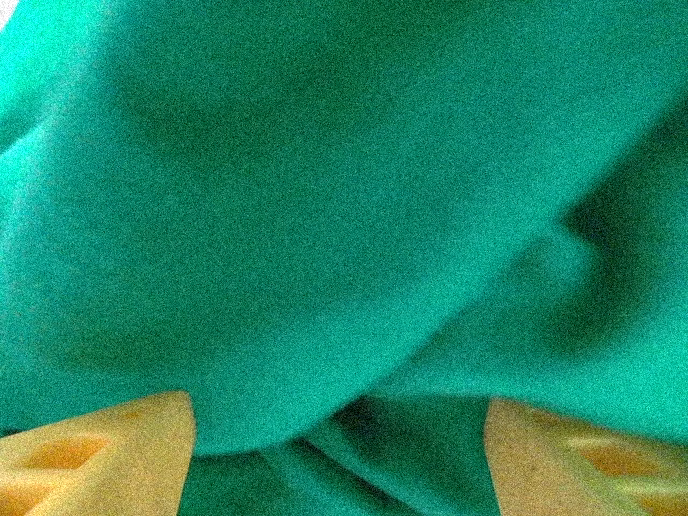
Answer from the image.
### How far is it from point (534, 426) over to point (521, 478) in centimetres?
approximately 1.1 centimetres

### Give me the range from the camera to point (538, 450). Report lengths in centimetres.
approximately 7.2 centimetres

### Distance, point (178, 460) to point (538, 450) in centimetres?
approximately 7.0 centimetres

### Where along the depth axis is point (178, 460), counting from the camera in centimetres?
approximately 8.7 centimetres

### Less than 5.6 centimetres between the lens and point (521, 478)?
nope

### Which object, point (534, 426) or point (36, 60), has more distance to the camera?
point (36, 60)

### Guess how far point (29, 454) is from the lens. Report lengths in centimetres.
approximately 6.6 centimetres

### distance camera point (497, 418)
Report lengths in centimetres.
approximately 8.8 centimetres

